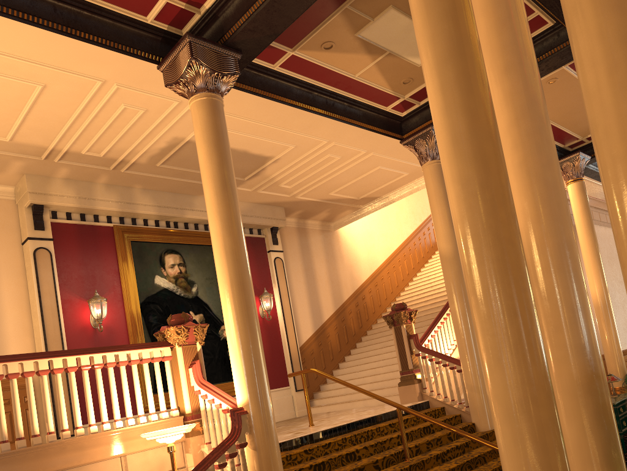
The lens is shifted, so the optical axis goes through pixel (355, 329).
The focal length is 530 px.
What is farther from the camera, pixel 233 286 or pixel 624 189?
pixel 233 286

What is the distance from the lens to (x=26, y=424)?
8.34 meters

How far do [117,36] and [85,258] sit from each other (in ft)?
15.6

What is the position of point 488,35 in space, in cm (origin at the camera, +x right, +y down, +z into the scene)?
(89, -203, 367)

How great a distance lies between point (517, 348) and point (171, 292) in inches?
343

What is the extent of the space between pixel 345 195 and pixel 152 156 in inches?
187

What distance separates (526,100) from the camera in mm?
3553

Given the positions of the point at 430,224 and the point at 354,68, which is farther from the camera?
the point at 430,224

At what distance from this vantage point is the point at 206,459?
4958 mm

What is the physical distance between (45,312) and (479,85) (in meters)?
8.01

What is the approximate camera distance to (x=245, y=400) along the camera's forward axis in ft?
17.5

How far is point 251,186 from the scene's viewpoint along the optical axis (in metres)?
10.7

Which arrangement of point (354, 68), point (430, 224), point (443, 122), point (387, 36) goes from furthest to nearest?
point (430, 224), point (354, 68), point (387, 36), point (443, 122)

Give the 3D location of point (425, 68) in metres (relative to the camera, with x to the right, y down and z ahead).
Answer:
(0.39, -1.51, 3.08)

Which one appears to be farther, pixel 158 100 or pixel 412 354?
pixel 412 354

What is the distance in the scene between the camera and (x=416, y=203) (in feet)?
57.1

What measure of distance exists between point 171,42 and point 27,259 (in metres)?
4.75

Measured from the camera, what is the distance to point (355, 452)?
271 inches

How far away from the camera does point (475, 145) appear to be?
2905 mm

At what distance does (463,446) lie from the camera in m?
7.63

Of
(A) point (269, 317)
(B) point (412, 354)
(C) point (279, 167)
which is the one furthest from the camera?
(A) point (269, 317)

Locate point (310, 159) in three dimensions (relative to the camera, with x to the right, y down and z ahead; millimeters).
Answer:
(-884, -3203, 10002)

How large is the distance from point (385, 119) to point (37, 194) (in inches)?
224
